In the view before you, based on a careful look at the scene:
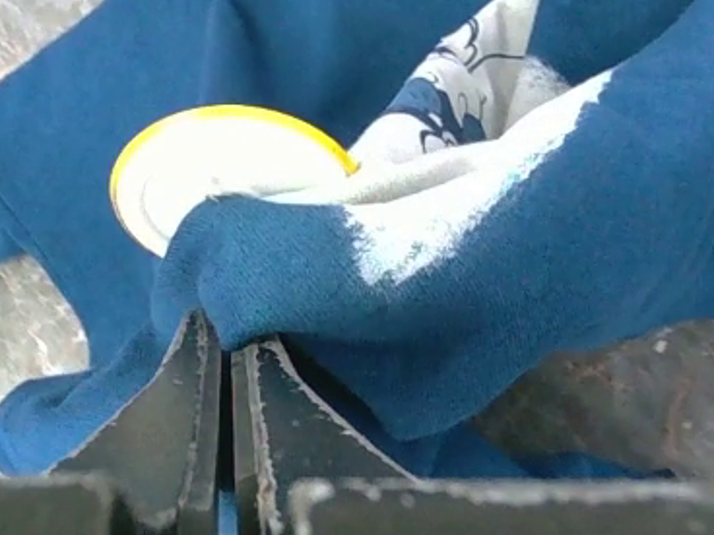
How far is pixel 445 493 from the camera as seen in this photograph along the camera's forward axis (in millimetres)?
35

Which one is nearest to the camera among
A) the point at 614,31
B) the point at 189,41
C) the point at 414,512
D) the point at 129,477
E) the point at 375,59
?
the point at 414,512

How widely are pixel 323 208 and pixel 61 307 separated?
253 mm

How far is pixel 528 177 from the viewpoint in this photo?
143 millimetres

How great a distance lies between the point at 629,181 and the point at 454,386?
0.048 metres

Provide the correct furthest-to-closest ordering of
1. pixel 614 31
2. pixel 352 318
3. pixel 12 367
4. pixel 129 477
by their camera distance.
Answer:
pixel 12 367, pixel 614 31, pixel 352 318, pixel 129 477

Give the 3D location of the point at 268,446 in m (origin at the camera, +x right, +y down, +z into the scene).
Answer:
(-0.009, 0.018, 0.086)

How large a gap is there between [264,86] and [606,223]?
183 millimetres

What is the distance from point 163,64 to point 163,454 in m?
0.277

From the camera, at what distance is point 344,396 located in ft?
0.402

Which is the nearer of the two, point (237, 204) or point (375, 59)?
point (237, 204)

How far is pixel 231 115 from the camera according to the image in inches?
5.06

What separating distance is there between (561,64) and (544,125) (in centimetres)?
11.6

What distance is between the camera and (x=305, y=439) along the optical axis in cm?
8.9

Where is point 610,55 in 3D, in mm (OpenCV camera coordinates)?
(74, -64, 260)

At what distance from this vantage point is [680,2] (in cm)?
25.5

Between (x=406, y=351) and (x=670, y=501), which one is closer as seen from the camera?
(x=670, y=501)

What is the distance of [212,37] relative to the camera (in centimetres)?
30.9

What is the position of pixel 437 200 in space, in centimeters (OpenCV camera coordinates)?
(1.2, -1.1, 13.6)

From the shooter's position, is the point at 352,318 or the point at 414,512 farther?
the point at 352,318

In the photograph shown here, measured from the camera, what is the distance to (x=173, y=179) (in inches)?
5.38

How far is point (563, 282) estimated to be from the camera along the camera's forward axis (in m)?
0.145

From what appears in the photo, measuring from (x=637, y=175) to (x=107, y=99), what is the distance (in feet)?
0.823
